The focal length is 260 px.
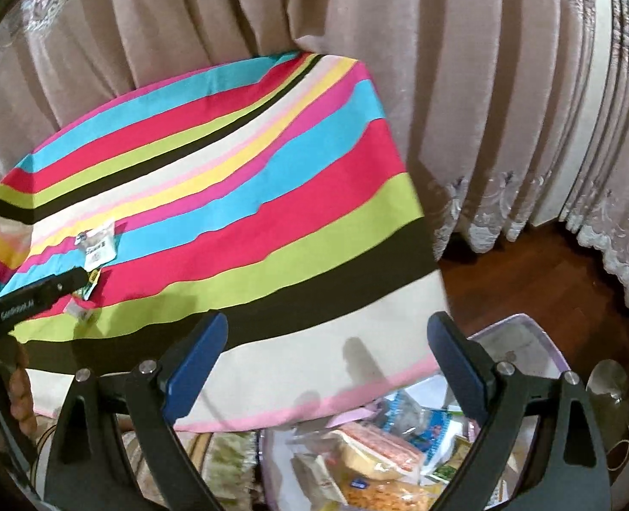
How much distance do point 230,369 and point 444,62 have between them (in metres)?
0.65

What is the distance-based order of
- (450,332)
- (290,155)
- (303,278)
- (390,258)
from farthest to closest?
1. (290,155)
2. (303,278)
3. (390,258)
4. (450,332)

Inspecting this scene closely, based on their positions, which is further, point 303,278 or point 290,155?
point 290,155

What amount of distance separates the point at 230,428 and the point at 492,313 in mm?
976

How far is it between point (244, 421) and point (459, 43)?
0.70 m

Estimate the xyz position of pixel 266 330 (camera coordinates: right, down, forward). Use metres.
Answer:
(-0.040, 0.062, 0.212)

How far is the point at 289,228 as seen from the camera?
0.27 m

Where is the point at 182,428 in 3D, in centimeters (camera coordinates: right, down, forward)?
(-10.5, 13.7, 15.6)

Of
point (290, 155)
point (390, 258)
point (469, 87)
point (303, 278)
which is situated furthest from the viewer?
point (469, 87)

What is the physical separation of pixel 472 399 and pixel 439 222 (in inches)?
29.98

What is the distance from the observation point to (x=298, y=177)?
0.29m

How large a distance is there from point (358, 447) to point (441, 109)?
64.8 cm

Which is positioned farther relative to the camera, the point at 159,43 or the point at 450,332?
the point at 159,43

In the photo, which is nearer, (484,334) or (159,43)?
(484,334)

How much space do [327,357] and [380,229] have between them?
0.11 meters

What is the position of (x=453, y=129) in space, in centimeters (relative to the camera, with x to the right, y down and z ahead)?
(33.5, -30.3, 52.3)

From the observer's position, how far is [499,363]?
6.8 centimetres

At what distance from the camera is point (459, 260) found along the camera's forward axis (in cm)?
96.9

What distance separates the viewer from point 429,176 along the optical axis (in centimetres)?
63.3

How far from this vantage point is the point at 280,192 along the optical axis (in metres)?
0.29

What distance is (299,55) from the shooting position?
444 millimetres

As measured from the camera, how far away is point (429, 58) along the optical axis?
40.8 centimetres

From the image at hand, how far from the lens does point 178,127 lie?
17.99 inches
